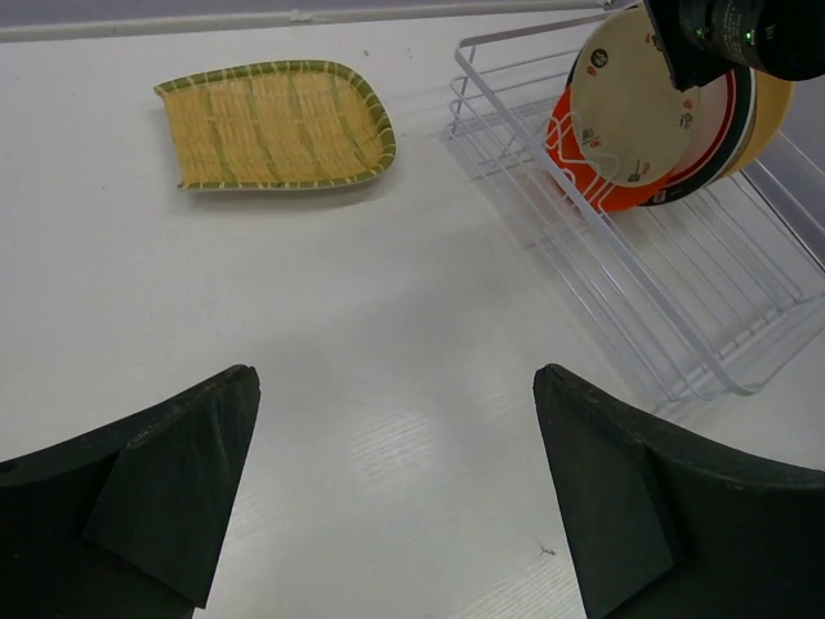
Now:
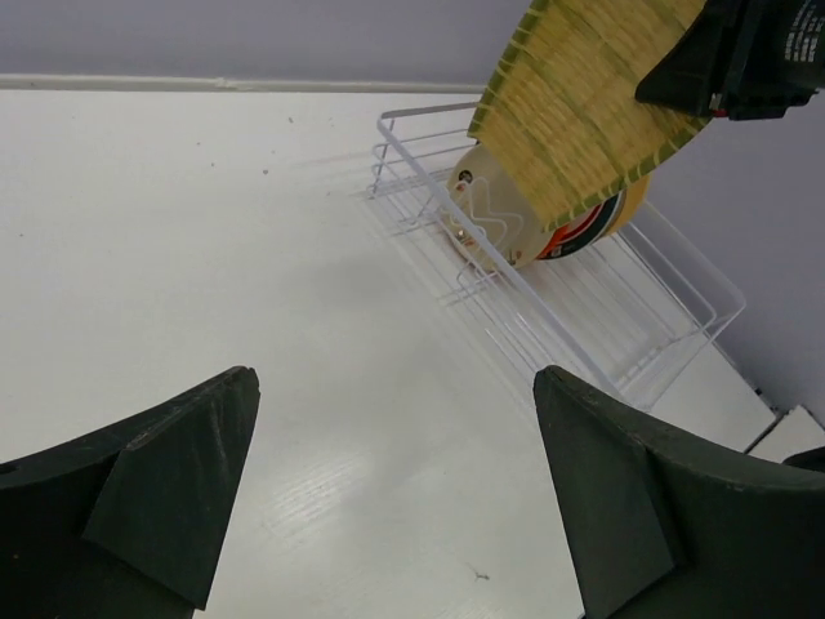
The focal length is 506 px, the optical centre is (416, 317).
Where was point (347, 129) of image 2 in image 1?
[427, 61]
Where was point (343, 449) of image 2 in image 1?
[407, 410]
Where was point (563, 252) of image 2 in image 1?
[669, 197]
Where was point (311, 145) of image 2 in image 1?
[387, 81]
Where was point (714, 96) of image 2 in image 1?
moved
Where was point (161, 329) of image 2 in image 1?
[230, 282]
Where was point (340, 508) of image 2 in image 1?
[402, 471]
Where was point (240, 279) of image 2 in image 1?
[308, 229]
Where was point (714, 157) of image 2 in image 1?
out of view
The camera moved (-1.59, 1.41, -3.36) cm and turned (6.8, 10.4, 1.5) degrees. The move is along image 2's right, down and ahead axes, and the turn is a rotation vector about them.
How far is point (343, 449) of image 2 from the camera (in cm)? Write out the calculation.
Match in image 1: (407, 410)
Lens distortion: small
Without the rotation = (407, 410) rotated by (-6.8, -10.4, -1.5) degrees = (315, 478)
Shift in y = 478 − 449 = 29 px
Pixels from centre = 478 − 317 = 161 px
Depth = (focal length × move down − pixels from centre × move ahead) / shift = (506 × 1.41 − 161 × (-3.36)) / 29 = (713.46 − (-540.96)) / 29 = 1254.42 / 29 = 43.3 cm
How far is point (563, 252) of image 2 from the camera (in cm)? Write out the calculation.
Match in image 1: (669, 197)
Lens distortion: small
Without the rotation = (669, 197) rotated by (-6.8, -10.4, -1.5) degrees = (557, 260)
Shift in y = 260 − 252 = 8 px, too small to triangulate
Estimated depth ≈ 60.0 cm
